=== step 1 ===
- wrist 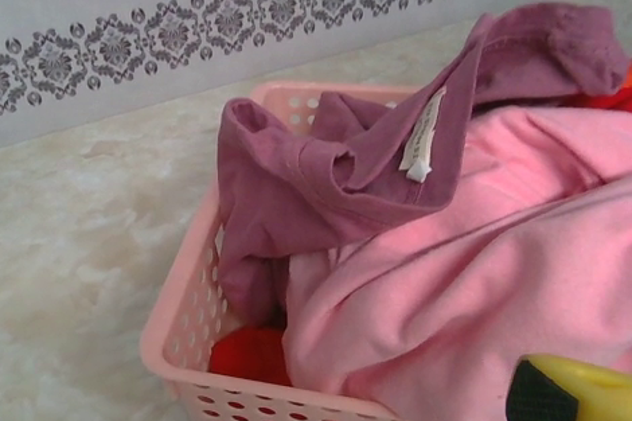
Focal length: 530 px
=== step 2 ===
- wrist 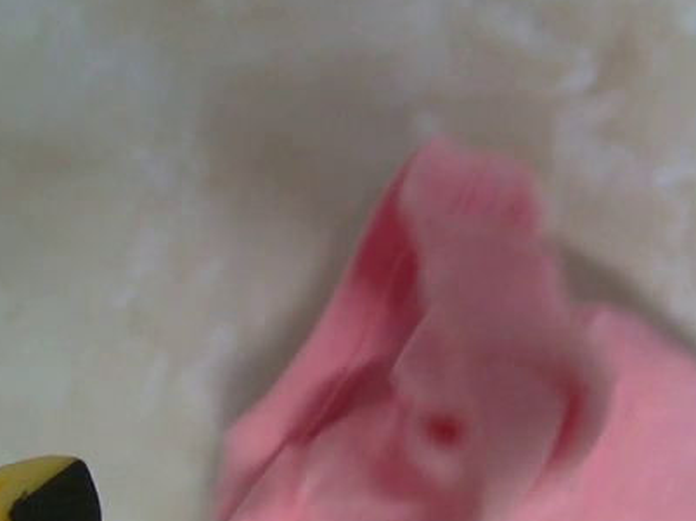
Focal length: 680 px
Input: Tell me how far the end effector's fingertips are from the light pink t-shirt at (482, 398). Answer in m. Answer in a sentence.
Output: The light pink t-shirt at (482, 398) is located 0.072 meters from the end effector's fingertips.
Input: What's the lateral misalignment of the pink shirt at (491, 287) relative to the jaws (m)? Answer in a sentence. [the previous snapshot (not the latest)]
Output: The arm's lateral step to align the jaws with the pink shirt at (491, 287) is 0.085 meters right.
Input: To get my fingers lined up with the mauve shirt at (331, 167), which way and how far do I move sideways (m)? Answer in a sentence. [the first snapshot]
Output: To be in line with the mauve shirt at (331, 167), the fingertips should slide 0.034 meters right.
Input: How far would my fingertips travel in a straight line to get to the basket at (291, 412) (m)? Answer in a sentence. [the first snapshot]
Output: The separation between the fingertips and the basket at (291, 412) measures 0.155 meters.
